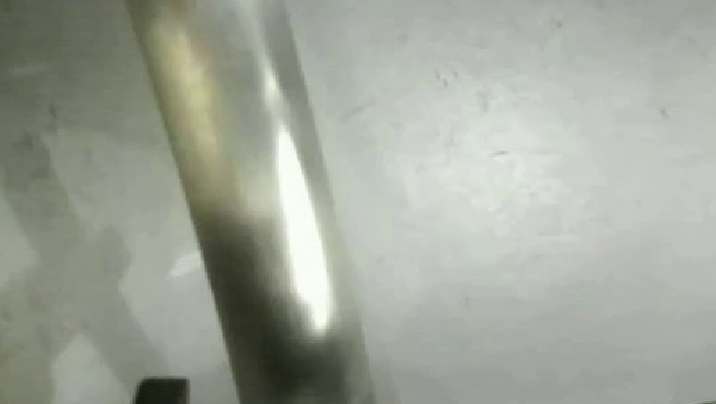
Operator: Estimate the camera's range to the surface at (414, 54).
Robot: 0.925m
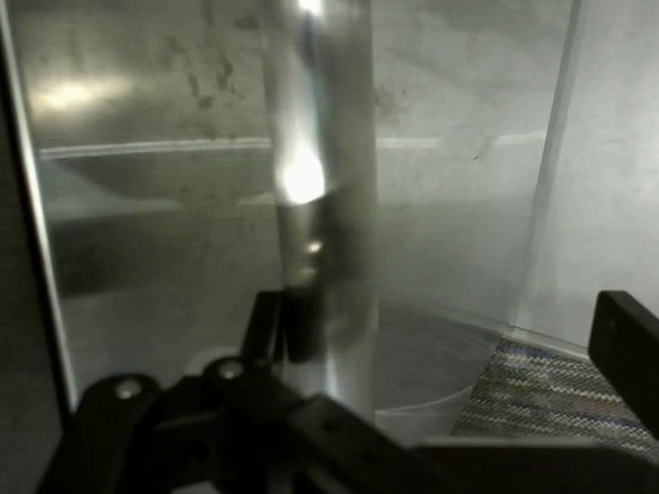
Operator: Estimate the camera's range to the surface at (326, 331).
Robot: 0.138m
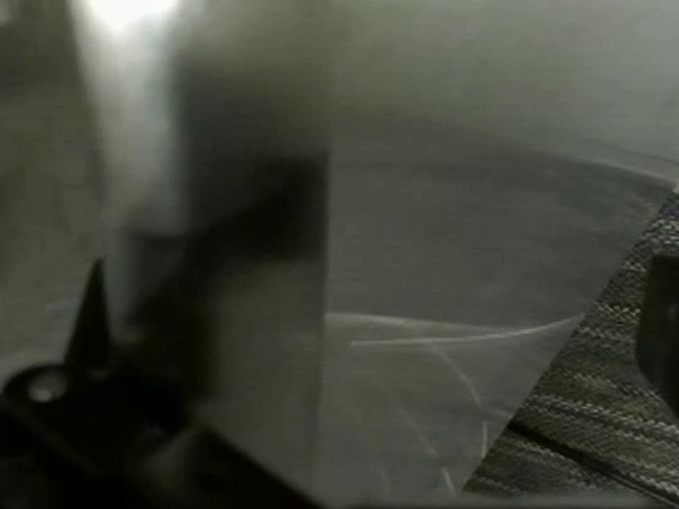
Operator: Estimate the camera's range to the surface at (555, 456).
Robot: 1.131m
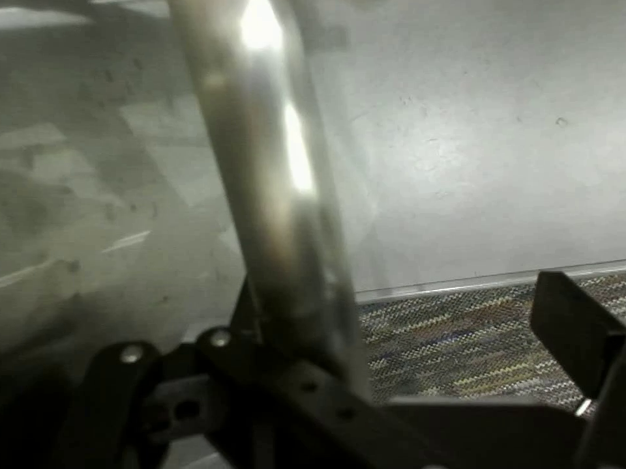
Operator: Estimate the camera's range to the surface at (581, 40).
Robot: 0.766m
